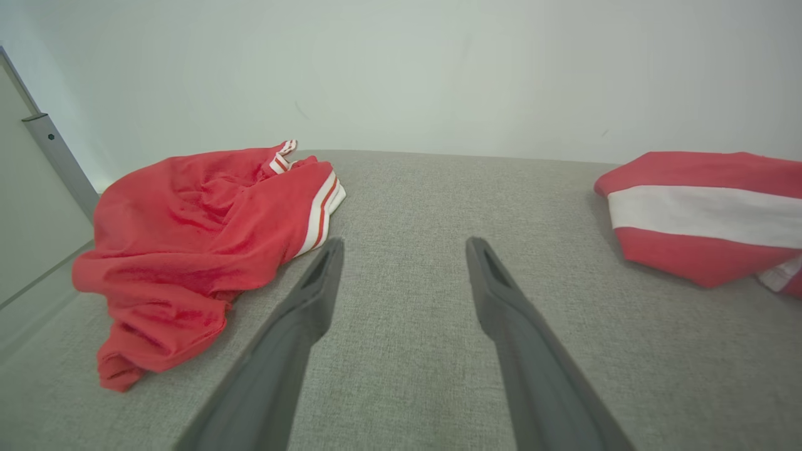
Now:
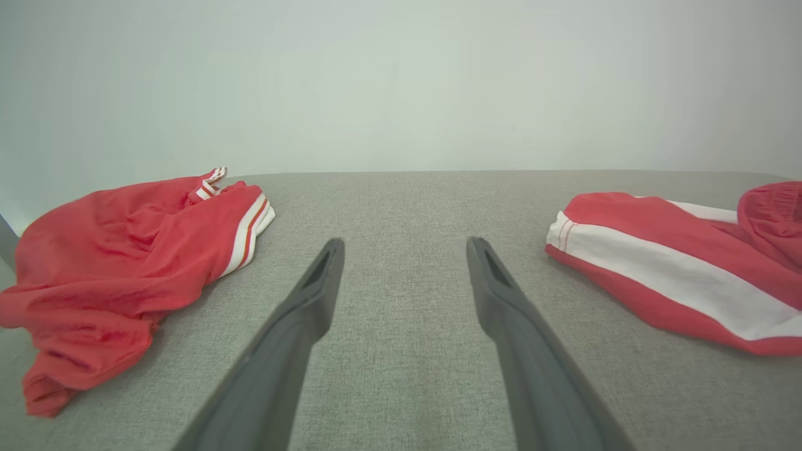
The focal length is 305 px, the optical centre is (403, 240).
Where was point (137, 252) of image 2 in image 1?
[211, 223]
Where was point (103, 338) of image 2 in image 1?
[177, 316]
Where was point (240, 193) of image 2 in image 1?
[312, 169]
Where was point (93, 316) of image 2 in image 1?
[169, 291]
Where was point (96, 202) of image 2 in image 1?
[172, 168]
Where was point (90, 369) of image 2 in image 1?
[164, 350]
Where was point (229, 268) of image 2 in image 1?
[303, 248]
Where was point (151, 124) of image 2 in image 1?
[221, 92]
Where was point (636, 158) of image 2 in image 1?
hidden
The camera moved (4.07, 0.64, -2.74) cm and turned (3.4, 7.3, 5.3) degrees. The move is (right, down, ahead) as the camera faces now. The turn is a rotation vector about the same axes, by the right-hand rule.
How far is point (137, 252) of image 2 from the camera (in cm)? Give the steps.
Match in image 1: (211, 223)
Lens distortion: too large to triangulate
Depth by eye ≈ 26.2 cm
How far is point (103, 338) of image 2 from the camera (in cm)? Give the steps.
Match in image 1: (177, 316)
Lens distortion: too large to triangulate
Depth by eye ≈ 18.7 cm
